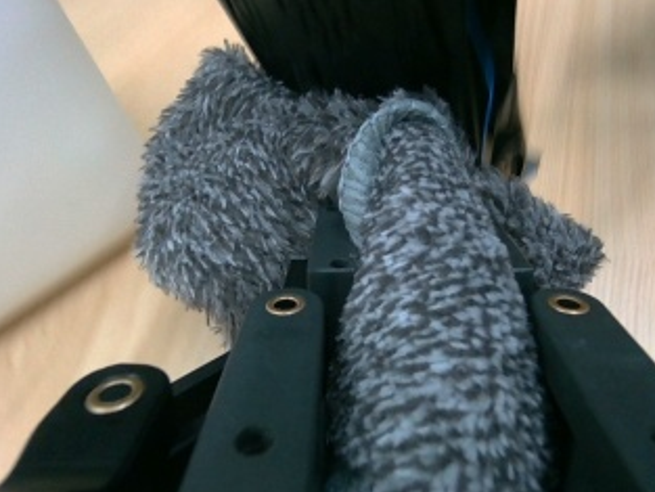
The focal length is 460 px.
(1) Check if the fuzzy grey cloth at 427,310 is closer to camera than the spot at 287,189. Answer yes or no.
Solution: yes
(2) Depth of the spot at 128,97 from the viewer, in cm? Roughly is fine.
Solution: ~31 cm
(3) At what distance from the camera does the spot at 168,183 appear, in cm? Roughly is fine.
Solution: ~12 cm
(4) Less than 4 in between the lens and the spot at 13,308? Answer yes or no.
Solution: no
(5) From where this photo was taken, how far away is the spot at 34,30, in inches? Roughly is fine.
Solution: ~7 in
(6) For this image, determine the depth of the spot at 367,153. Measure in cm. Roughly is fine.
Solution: ~10 cm
